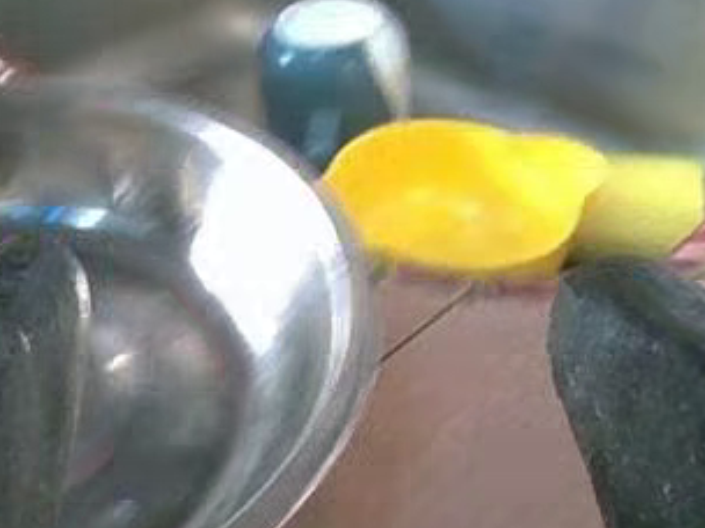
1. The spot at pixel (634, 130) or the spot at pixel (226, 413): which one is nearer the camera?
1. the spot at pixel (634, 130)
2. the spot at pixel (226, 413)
2. the spot at pixel (226, 413)
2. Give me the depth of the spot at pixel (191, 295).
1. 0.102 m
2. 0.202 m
2. 0.202 m
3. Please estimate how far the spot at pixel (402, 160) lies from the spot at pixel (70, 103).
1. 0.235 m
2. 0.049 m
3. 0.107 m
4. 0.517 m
1. 0.235 m
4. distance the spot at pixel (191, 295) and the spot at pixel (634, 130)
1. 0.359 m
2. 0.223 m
1. 0.359 m
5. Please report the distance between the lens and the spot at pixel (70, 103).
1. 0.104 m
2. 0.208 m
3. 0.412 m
2. 0.208 m
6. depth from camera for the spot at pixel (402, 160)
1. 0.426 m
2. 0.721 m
1. 0.426 m
